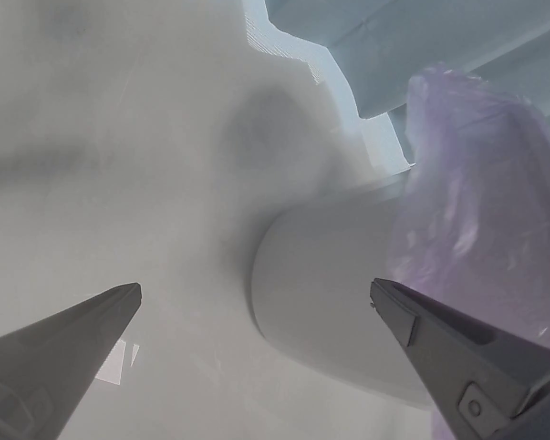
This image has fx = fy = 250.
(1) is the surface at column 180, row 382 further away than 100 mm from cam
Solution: Yep
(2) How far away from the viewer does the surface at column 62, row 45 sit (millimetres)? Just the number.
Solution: 143
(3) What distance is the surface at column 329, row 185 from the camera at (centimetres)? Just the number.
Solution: 36.2
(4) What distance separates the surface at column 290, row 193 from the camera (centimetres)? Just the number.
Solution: 30.7
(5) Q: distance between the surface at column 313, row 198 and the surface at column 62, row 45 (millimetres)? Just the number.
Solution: 342
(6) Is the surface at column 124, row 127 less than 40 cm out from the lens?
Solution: Yep
